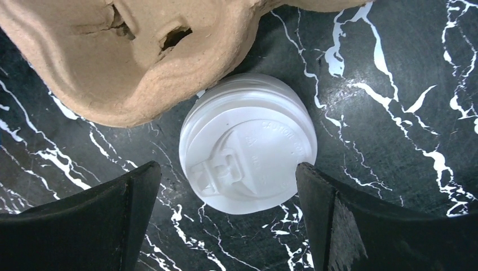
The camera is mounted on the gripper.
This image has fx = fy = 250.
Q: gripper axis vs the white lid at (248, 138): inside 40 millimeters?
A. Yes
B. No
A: A. Yes
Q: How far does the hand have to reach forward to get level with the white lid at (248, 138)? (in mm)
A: 6 millimeters.
